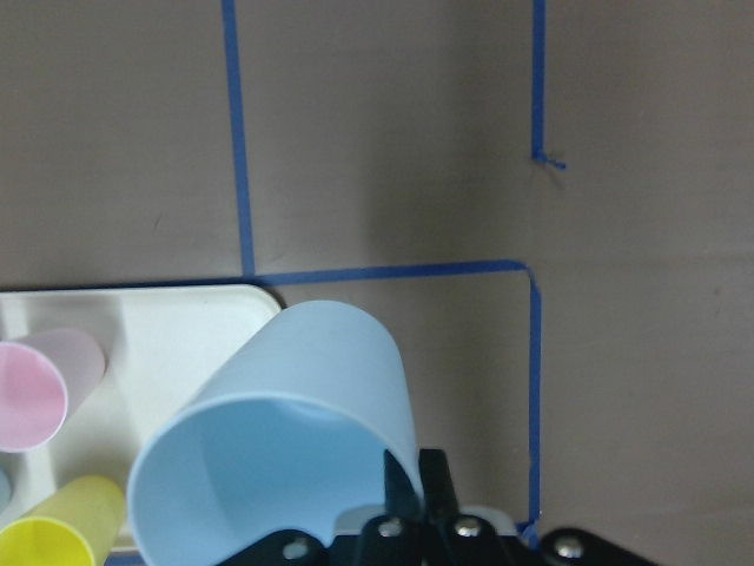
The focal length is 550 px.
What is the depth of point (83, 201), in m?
0.432
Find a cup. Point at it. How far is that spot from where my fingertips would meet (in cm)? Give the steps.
Where the fingertips would meet: pixel (422, 481), depth ≈ 16.0 cm
Cup: pixel (32, 400), depth ≈ 42.4 cm
Ahead = object depth - fingertip depth = 42.4 - 16.0 = 26.4 cm
Right of the fingertips ≈ -28.3 cm
Down from the fingertips ≈ 3.2 cm
Distance = √(ahead² + right² + down²) = √(26.4² + (-28.3)² + 3.2²) = 38.8 cm
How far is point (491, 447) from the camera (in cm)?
48.7
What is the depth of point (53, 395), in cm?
43.8
